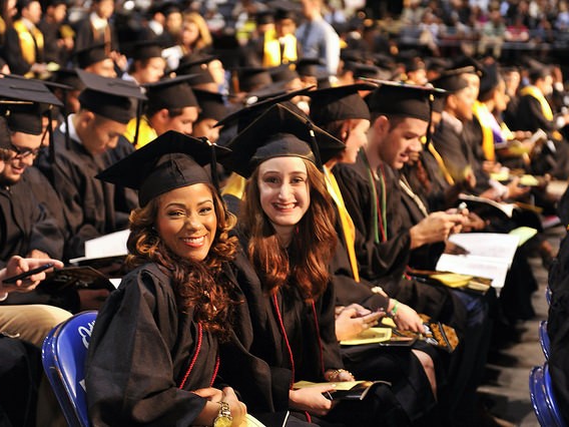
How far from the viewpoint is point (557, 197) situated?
8044mm

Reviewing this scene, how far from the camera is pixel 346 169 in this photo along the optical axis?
4573 millimetres

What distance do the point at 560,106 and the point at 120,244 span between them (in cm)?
1234

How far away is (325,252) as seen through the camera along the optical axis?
3.31 meters

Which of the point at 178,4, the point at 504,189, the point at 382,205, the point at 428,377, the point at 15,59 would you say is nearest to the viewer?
the point at 428,377

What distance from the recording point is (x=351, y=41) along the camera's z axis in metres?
15.4

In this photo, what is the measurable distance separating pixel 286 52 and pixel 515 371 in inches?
270

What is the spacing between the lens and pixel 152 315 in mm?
2576

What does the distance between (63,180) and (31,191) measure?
18.3 inches

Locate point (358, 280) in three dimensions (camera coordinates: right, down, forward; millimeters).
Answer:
(347, 314, 4252)

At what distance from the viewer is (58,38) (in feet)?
44.7

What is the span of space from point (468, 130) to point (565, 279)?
488 cm

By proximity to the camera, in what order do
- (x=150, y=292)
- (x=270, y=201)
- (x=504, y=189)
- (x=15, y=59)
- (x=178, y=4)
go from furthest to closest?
(x=178, y=4), (x=15, y=59), (x=504, y=189), (x=270, y=201), (x=150, y=292)

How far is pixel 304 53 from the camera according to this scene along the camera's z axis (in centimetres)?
1151

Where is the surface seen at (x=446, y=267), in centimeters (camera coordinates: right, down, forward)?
(89, 30, 497)

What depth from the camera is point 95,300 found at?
3.73 metres

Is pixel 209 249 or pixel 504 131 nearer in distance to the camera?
pixel 209 249

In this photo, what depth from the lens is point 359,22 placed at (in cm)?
1810

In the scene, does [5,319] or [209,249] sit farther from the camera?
[5,319]

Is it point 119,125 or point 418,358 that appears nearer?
point 418,358

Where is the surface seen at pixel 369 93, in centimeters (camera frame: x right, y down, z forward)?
(53, -75, 568)

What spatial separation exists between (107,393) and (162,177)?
72 cm

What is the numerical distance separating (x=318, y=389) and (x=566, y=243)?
4.01 feet
